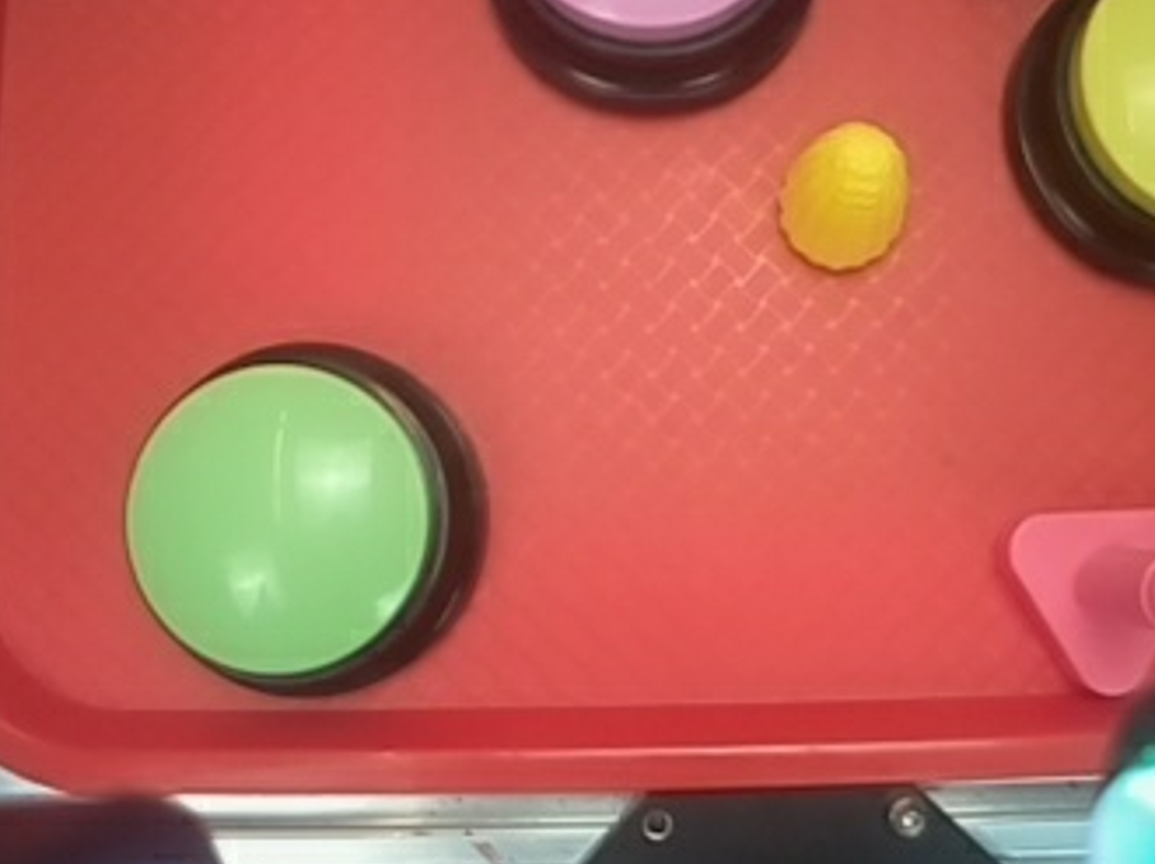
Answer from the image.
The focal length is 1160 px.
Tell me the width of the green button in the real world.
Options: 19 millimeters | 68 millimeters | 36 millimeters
68 millimeters
